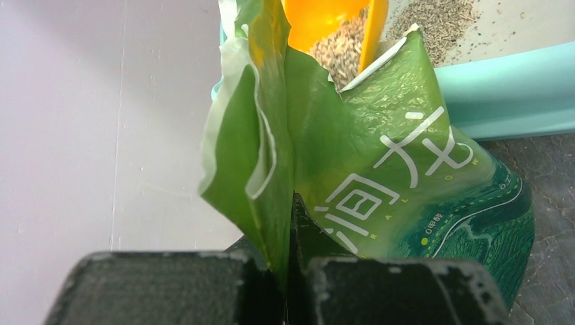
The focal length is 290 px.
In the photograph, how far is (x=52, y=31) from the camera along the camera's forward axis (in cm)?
45.9

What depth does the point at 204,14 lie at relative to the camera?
64.9cm

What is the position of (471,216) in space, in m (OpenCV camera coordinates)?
(0.105, 0.031, 0.170)

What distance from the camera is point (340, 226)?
0.512 feet

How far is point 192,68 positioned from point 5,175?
0.350m

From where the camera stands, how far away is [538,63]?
0.158 meters

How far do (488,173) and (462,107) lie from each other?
64 mm

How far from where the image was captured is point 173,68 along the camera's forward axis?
1.895ft

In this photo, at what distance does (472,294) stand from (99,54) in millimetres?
614

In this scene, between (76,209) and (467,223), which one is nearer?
(467,223)

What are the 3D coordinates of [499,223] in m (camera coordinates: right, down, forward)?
(0.125, 0.037, 0.175)

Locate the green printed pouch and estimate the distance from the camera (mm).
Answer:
[366,176], 145 mm

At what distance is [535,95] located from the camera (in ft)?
0.548

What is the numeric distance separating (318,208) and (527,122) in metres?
0.148

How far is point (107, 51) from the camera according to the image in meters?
0.505

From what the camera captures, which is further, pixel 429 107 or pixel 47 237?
pixel 47 237

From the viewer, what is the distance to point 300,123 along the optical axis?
0.135 metres

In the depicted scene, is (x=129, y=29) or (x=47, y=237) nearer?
(x=47, y=237)
